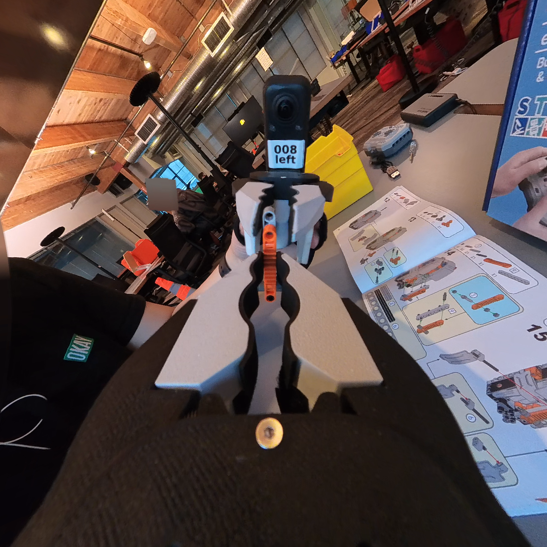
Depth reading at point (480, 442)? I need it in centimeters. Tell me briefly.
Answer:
I'd say 13.9cm.
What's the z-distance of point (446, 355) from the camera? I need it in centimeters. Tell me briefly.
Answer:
Maybe 17.8cm.
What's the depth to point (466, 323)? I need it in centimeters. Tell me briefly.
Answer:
The depth is 18.2cm.
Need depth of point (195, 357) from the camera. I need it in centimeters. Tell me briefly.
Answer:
Roughly 7.1cm.
